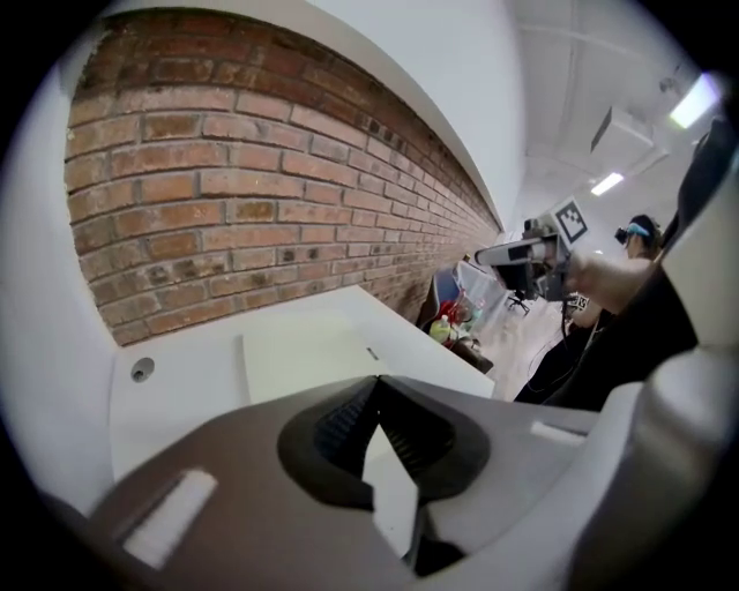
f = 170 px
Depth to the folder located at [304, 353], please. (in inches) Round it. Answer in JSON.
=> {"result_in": 15}
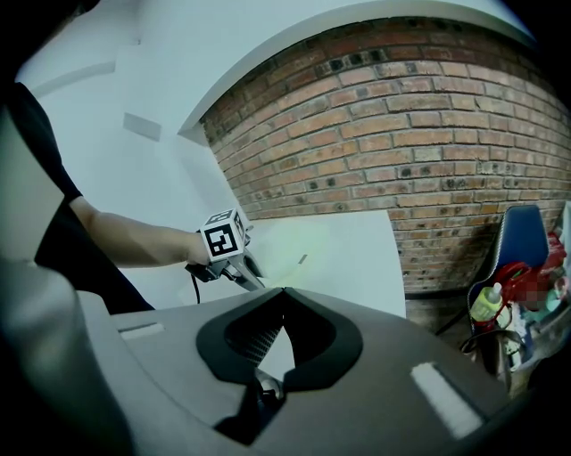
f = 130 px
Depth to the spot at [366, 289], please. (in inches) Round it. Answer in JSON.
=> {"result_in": 11}
